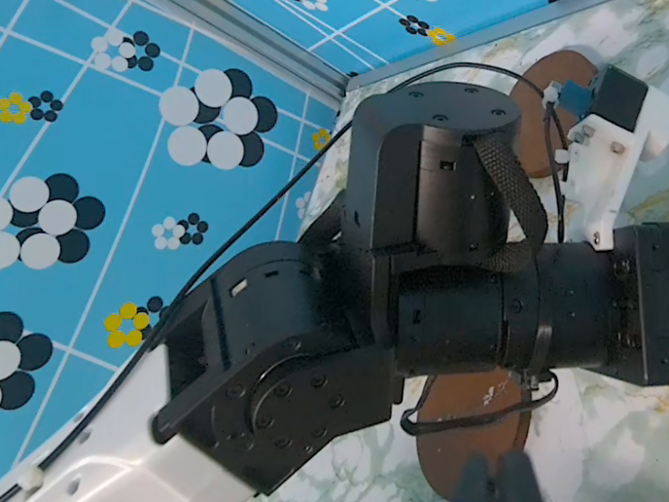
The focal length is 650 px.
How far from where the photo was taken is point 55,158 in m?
0.812

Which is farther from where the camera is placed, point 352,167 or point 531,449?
point 531,449

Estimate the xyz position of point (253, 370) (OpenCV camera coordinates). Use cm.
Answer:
(-2.7, 4.0, 27.3)

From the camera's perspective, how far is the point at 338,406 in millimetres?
283

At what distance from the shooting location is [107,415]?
309mm

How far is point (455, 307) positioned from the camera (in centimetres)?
29.5

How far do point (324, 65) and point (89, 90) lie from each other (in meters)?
0.297

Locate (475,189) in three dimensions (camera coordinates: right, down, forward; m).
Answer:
(0.059, -0.024, 0.261)

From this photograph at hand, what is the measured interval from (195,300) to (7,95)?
1.898 feet

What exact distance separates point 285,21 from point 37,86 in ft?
0.943

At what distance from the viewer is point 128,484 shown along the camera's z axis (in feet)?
0.938

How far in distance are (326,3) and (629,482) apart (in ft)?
1.966

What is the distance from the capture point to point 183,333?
31.4 cm

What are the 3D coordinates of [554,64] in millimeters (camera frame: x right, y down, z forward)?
(190, -149, 523)

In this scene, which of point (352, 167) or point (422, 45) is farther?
point (422, 45)

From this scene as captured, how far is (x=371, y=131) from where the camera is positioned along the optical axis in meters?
0.261

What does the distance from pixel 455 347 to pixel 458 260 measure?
0.134 ft

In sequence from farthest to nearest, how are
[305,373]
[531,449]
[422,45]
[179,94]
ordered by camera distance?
1. [179,94]
2. [422,45]
3. [531,449]
4. [305,373]

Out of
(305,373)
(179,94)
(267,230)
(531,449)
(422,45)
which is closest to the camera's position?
(305,373)

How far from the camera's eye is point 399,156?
256 mm

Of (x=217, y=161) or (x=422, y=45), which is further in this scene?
(x=217, y=161)

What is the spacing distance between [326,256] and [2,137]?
1.946 feet

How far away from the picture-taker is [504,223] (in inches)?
10.99
